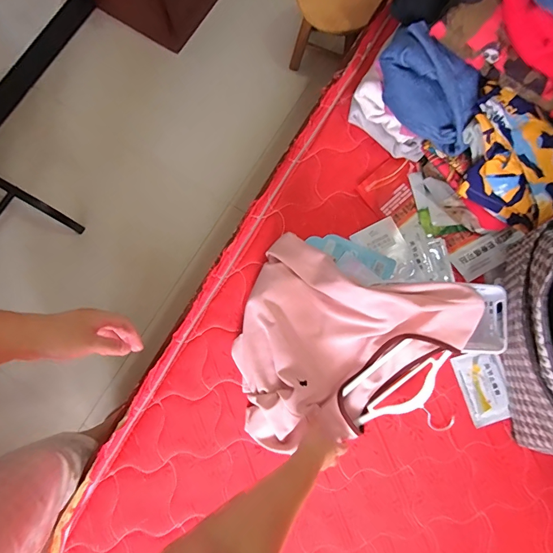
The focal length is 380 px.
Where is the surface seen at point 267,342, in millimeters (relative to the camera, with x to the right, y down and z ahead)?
(-17, 124, 705)

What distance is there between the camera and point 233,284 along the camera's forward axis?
0.770 m

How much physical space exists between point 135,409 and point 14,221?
772 mm

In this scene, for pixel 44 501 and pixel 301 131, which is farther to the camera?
pixel 301 131

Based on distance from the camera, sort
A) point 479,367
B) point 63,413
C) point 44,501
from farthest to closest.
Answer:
point 63,413, point 479,367, point 44,501

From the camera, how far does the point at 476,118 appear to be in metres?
0.657

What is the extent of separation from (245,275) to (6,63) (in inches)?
39.78

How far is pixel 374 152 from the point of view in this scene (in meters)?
0.818

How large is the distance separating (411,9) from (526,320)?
58.3cm

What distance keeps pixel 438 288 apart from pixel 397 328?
9.9 centimetres

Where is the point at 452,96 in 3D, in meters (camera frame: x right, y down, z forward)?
(0.311, -0.317, 0.666)

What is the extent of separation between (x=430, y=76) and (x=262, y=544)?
743 mm

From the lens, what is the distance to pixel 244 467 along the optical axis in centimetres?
70.8

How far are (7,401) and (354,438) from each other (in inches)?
40.98

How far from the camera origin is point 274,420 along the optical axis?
66.5 centimetres

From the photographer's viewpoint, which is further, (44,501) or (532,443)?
(532,443)

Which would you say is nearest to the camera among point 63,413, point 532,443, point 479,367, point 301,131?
point 532,443

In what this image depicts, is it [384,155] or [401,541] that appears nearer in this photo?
[401,541]

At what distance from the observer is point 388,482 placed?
708 mm

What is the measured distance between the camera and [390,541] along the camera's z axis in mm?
694

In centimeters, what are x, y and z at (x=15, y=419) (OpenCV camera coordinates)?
(-77.8, 42.7, 112.6)

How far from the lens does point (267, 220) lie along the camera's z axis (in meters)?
0.796

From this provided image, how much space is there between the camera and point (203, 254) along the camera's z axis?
1192mm
